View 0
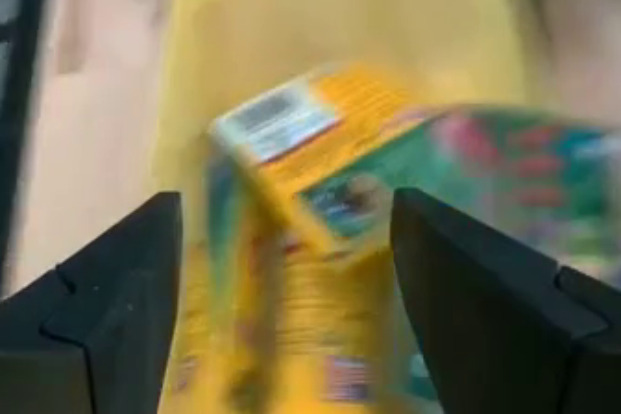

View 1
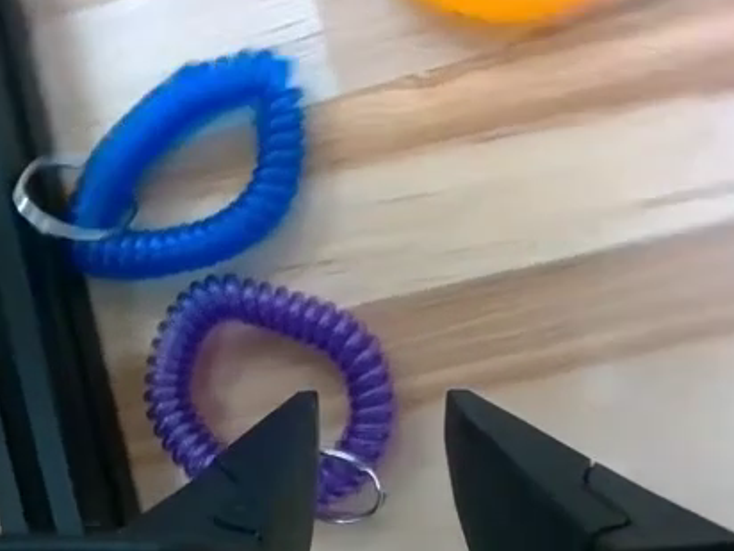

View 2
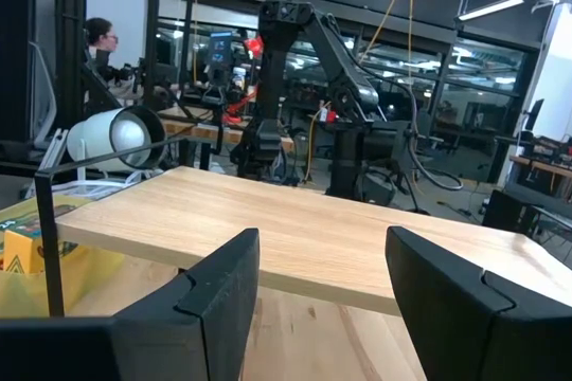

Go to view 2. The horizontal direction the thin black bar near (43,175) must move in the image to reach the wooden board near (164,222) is right.
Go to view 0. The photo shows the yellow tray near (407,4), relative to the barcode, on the right.
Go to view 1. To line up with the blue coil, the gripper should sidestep left.
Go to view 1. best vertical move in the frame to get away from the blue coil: down
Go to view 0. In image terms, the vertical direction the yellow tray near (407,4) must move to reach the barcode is down.
